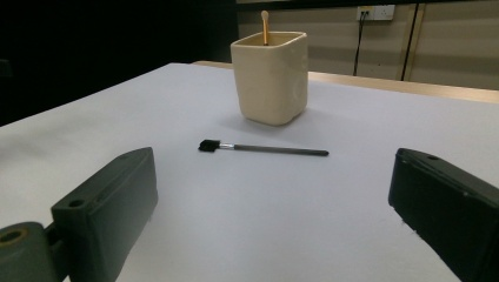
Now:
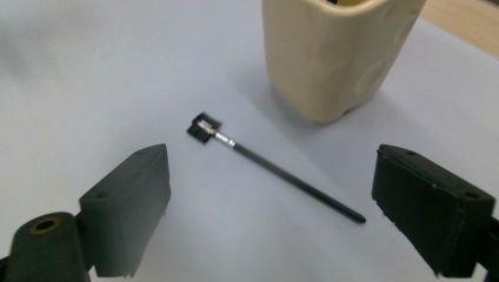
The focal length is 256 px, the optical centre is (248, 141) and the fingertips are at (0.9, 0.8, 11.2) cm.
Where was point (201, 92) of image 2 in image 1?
[198, 132]
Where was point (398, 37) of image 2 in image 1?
[302, 65]
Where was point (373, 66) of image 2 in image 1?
[298, 80]
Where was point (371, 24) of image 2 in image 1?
[287, 53]
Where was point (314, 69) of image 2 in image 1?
[270, 85]
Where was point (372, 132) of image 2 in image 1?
[314, 124]
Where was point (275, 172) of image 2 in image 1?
[266, 150]
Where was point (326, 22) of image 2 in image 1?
[268, 54]
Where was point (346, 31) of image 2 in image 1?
[278, 57]
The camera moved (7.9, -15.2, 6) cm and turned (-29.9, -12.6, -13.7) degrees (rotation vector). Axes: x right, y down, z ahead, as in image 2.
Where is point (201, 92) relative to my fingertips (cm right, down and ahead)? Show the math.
Match in image 1: (198, 132)
Lens distortion: small
Without the rotation = (198, 132) rotated by (29.9, 12.6, 13.7) degrees = (274, -23)
Parallax in y = -23 - 92 = -115 px
Pixels from centre = -23 - 141 = -164 px
Depth = (focal length · move down - pixels from centre · move ahead) / parallax = (256 · (-15.2) - (-164) · 6) / (-115) = (-3891.2 - (-984)) / (-115) = -2907.2 / (-115) = 25.3 cm
Right of the camera = (x - centre x) · depth / focal length = (201 - 248) · 25.3 / 256 = -4.6 cm
Down from the camera = (y - centre y) · depth / focal length = (92 - 141) · 25.3 / 256 = -4.8 cm
From the fingertips = (right, down, depth) - fingertips = (-4.6, -4.8, 25.3) - (0.9, 0.8, 11.2) = (-5.5, -5.6, 14.1) cm
Is that point where the fingertips would close? no
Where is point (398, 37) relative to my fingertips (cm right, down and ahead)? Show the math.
Match in image 1: (302, 65)
Lens distortion: small
Without the rotation = (302, 65) rotated by (29.9, 12.6, 13.7) degrees = (448, -113)
Parallax in y = -113 - 37 = -150 px
Pixels from centre = -113 - 141 = -254 px
Depth = (focal length · move down - pixels from centre · move ahead) / parallax = (256 · (-15.2) - (-254) · 6) / (-150) = (-3891.2 - (-1524)) / (-150) = -2367.2 / (-150) = 15.8 cm
Right of the camera = (x - centre x) · depth / focal length = (398 - 248) · 15.8 / 256 = 9.3 cm
Down from the camera = (y - centre y) · depth / focal length = (37 - 141) · 15.8 / 256 = -6.4 cm
From the fingertips = (right, down, depth) - fingertips = (9.3, -6.4, 15.8) - (0.9, 0.8, 11.2) = (8.4, -7.2, 4.6) cm
Is that point where the fingertips would close? no
